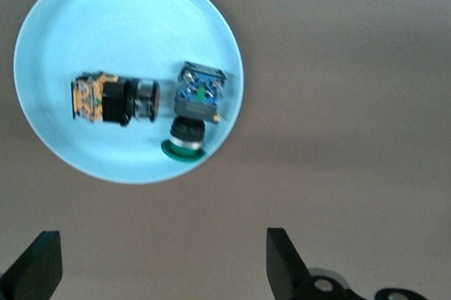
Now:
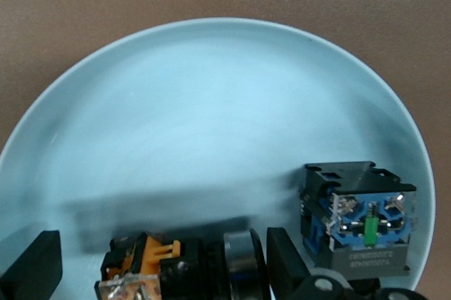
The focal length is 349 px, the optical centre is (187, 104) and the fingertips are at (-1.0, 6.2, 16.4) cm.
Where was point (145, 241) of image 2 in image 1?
[101, 74]
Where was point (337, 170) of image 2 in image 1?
[197, 65]
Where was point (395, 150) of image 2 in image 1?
[230, 63]
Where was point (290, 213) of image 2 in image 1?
[172, 85]
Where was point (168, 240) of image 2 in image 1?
[112, 75]
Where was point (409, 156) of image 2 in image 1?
[234, 66]
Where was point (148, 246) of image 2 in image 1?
[102, 75]
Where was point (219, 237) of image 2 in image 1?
[137, 79]
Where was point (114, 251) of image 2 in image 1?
[83, 75]
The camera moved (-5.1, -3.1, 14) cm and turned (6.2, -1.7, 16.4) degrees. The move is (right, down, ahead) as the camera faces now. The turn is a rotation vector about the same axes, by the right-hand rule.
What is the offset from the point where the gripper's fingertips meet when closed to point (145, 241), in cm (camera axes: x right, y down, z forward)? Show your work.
Match in image 1: (101, 74)
Lens distortion: small
Without the rotation = (101, 74) rotated by (-6.2, 1.7, -16.4) degrees = (112, 135)
Parallax in y = 135 - 241 = -106 px
Pixels from centre = 135 - 104 = 31 px
Depth = (focal length * move down - pixels from centre * move ahead) / parallax = (349 * (-3.1) - 31 * 14) / (-106) = (-1081.9 - 434) / (-106) = -1515.9 / (-106) = 14.3 cm
Right of the camera = (x - centre x) * depth / focal length = (145 - 187) * 14.3 / 349 = -1.7 cm
Down from the camera = (y - centre y) * depth / focal length = (241 - 104) * 14.3 / 349 = 5.6 cm
From the fingertips = (right, down, depth) - fingertips = (-1.7, 5.6, 14.3) - (-1.0, 6.2, 16.4) = (-0.7, -0.6, -2.1) cm
Between the fingers? yes
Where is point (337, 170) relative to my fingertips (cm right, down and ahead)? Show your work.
Match in image 1: (197, 65)
Lens distortion: small
Without the rotation = (197, 65) rotated by (-6.2, 1.7, -16.4) degrees = (201, 100)
Parallax in x = 201 - 337 = -136 px
Pixels from centre = 201 - 187 = 14 px
Depth = (focal length * move right - pixels from centre * move ahead) / parallax = (349 * (-5.1) - 14 * 14) / (-136) = (-1779.9 - 196) / (-136) = -1975.9 / (-136) = 14.5 cm
Right of the camera = (x - centre x) * depth / focal length = (337 - 187) * 14.5 / 349 = 6.2 cm
Down from the camera = (y - centre y) * depth / focal length = (170 - 104) * 14.5 / 349 = 2.7 cm
From the fingertips = (right, down, depth) - fingertips = (6.2, 2.7, 14.5) - (-1.0, 6.2, 16.4) = (7.2, -3.5, -1.9) cm
Between the fingers? no
